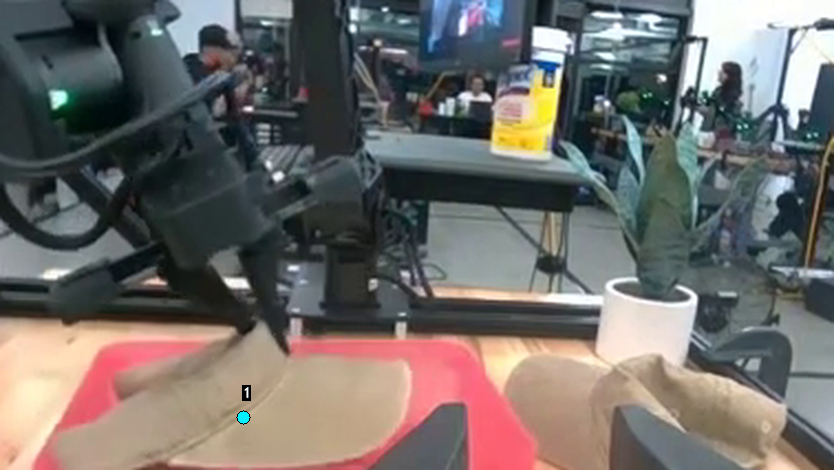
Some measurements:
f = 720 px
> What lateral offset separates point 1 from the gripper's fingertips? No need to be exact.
144 mm left
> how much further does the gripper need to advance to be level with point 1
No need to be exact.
259 mm
